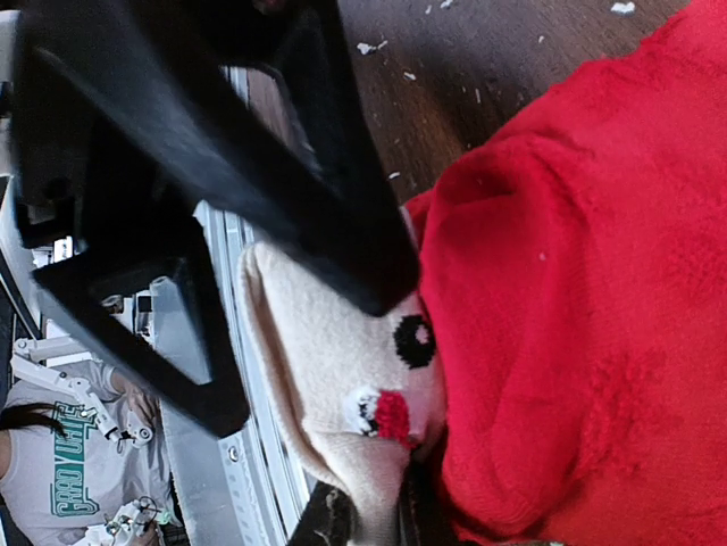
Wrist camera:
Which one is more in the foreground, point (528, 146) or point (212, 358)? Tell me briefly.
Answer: Point (528, 146) is closer.
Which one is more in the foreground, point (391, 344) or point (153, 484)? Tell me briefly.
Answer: Point (391, 344) is closer.
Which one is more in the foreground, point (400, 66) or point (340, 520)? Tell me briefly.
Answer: Point (340, 520) is closer.
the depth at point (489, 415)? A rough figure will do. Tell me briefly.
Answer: Roughly 61 millimetres.
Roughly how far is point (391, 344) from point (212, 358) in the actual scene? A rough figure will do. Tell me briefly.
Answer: 57 millimetres
